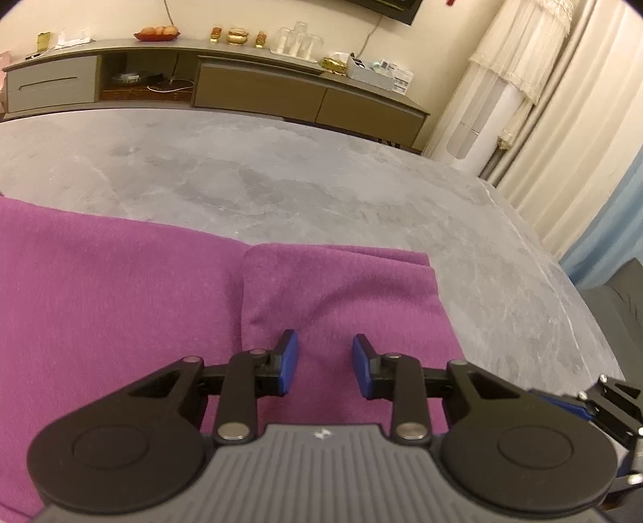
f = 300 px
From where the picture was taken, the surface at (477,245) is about 36.5 centimeters away.
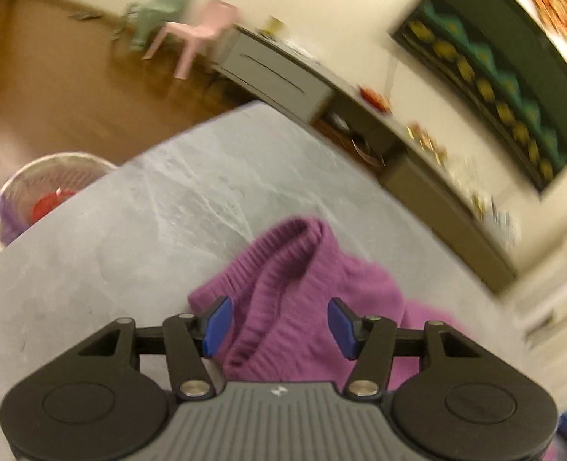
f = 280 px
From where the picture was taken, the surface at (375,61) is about 138.8 centimeters away.
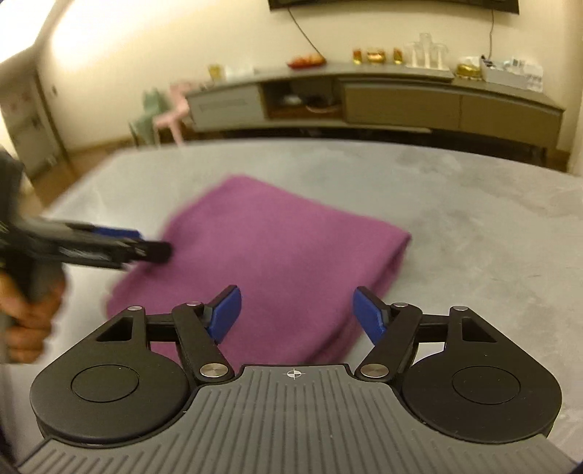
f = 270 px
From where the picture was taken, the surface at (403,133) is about 123.5 centimeters away.
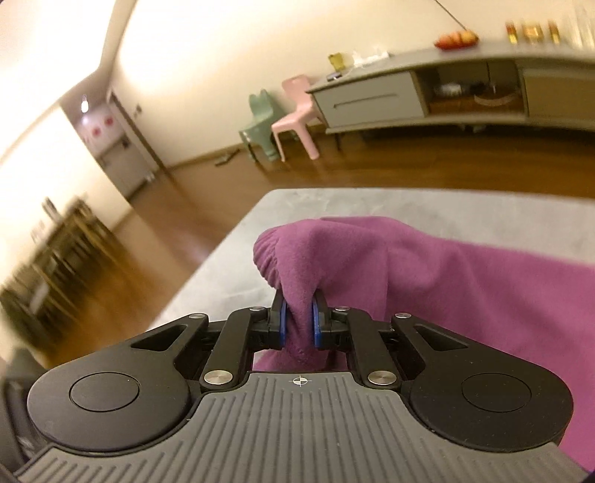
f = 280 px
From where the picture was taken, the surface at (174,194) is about 299.1 centimeters away.
